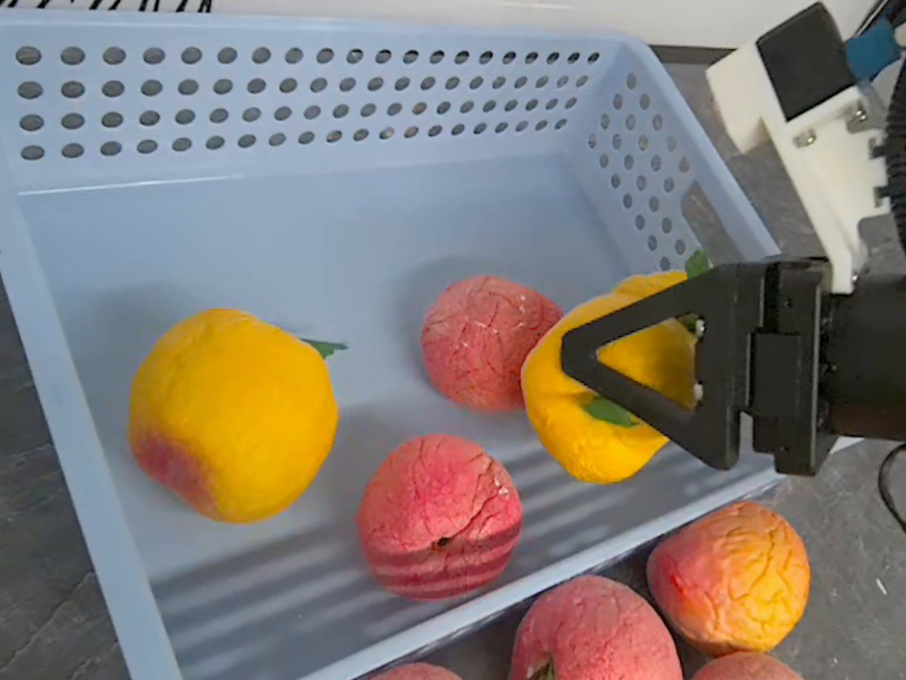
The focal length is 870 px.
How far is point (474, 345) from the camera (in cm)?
37.9
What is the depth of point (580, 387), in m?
0.349
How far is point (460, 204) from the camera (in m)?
0.480
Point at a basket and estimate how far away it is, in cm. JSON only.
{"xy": [295, 172], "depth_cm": 43.8}
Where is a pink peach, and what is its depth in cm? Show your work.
Location: (442, 512)
Opposite edges: (360, 542), (516, 490)
Apparent size = sqrt((516 - 360)^2 + (542 - 490)^2) = 164 px
Real size: about 6.1 cm
Distance from the camera = focal length * real size / apparent size = 870 * 6.1 / 164 = 32.4 cm
